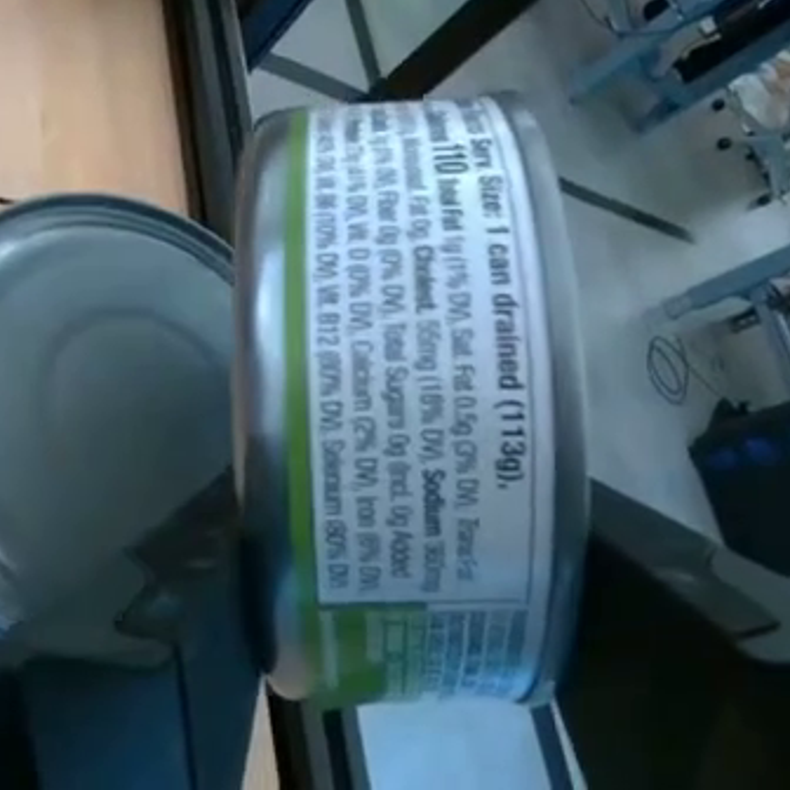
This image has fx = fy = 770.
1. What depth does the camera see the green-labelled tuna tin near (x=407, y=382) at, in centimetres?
7.4 centimetres
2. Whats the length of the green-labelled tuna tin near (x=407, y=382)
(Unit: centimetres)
6.7 centimetres
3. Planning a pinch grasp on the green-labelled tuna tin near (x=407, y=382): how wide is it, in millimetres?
34 millimetres
